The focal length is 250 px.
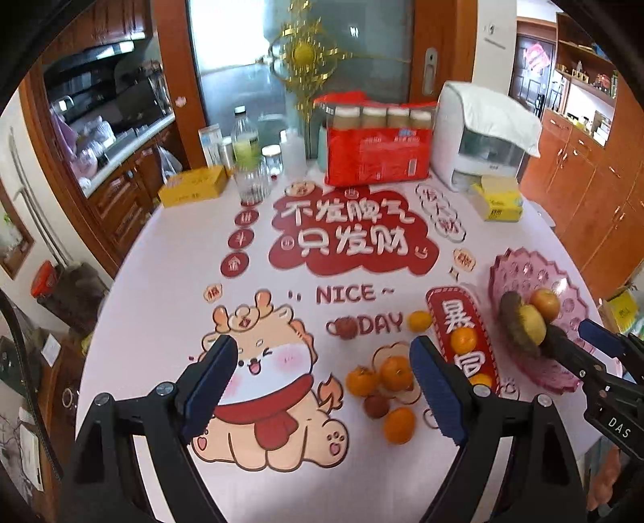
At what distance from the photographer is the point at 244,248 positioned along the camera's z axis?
459mm

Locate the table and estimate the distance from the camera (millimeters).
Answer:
(169, 281), 412 millimeters

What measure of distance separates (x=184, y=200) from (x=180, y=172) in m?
1.400

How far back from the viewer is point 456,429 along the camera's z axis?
0.061 meters

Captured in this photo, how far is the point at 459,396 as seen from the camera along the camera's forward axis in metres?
0.067

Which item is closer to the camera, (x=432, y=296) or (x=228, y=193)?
(x=432, y=296)

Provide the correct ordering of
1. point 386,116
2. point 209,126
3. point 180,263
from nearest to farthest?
point 180,263 < point 386,116 < point 209,126

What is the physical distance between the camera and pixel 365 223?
49.4 centimetres

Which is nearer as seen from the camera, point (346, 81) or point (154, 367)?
point (154, 367)

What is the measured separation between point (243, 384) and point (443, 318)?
31.2 cm

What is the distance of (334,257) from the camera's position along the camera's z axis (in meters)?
0.436

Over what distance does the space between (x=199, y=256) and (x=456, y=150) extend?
62.9cm

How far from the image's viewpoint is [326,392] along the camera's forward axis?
29.1cm

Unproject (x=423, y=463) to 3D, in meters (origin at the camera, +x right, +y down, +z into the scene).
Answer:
(0.128, 0.237, 0.220)

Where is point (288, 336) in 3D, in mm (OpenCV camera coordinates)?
(-45, 91, 343)

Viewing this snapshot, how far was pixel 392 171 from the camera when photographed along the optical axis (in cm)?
56.0

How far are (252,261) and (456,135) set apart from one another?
0.542m

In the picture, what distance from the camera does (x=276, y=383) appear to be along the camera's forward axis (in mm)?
300
